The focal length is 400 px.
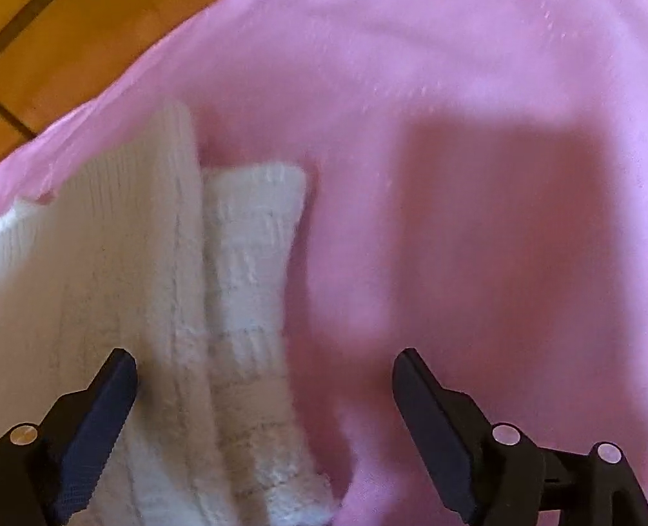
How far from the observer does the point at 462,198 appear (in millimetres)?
147

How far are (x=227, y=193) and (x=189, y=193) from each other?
1.7 centimetres

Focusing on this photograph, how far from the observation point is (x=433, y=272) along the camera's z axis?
13.9cm

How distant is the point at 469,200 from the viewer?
14.6 centimetres

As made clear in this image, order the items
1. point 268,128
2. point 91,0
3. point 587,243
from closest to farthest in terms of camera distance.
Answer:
point 587,243
point 268,128
point 91,0

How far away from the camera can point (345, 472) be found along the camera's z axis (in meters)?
0.117

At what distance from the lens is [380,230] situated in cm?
15.4

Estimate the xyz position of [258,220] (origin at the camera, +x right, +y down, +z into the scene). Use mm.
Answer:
(-27, -18, 163)

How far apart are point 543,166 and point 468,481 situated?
122mm

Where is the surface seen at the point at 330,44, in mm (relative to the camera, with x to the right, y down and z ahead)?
(8, -134, 220)

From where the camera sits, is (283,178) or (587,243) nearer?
(587,243)

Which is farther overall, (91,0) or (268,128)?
(91,0)

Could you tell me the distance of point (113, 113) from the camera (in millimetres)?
295

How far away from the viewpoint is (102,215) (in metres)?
0.187

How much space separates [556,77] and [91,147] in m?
0.332

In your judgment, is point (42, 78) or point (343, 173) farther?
point (42, 78)

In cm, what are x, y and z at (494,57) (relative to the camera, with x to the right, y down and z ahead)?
(9.1, -10.4, 17.3)

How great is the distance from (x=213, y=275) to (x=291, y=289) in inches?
1.22

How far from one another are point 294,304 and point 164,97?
0.693ft

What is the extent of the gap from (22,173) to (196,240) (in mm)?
381

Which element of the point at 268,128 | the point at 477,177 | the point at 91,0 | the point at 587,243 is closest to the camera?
the point at 587,243

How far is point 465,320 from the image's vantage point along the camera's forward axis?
0.127 meters

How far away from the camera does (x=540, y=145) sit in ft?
0.473
